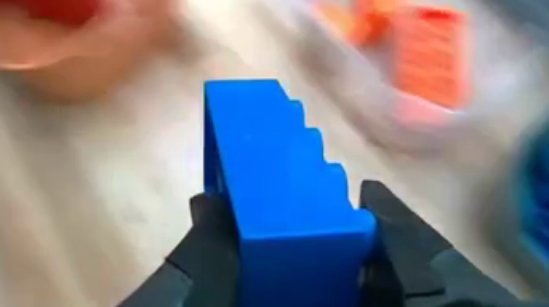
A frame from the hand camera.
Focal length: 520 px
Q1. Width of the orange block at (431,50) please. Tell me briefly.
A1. I'd estimate 1.7 inches.

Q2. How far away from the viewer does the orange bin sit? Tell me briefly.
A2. Estimated at 12.5 inches.

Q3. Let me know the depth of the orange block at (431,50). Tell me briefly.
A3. Around 12.9 inches.

